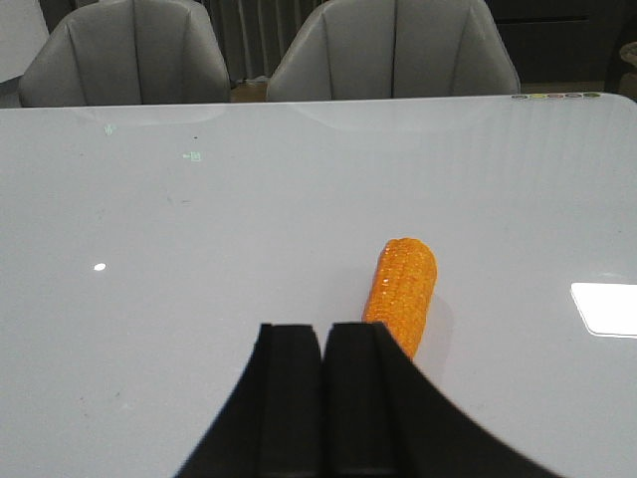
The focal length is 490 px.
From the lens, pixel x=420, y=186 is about 55.1 cm away.
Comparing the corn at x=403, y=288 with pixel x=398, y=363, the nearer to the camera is pixel x=398, y=363.
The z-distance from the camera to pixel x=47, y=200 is 57.8 cm.
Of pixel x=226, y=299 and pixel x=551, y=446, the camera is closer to pixel x=551, y=446.
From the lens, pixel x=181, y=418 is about 30.4 cm away.
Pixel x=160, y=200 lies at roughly 56.0 cm from the camera.
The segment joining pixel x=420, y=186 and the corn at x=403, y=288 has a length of 24.2 cm.
